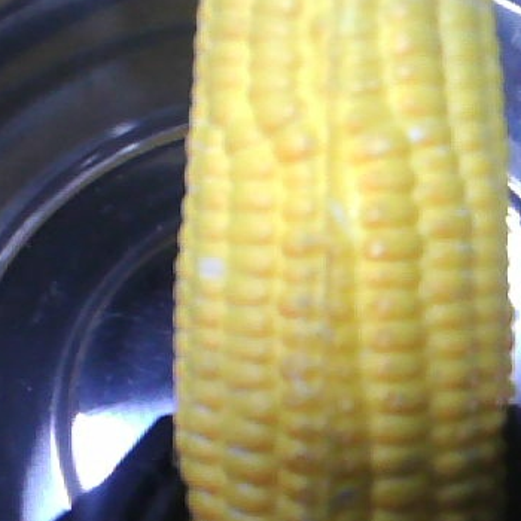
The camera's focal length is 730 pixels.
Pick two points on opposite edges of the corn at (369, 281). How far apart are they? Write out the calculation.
Real size ≈ 4.0 cm
Edges: (176, 281), (505, 281)
Apparent size = 505 − 176 = 329 px
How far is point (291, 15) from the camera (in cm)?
8.6
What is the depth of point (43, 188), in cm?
20.7
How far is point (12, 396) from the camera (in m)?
0.21
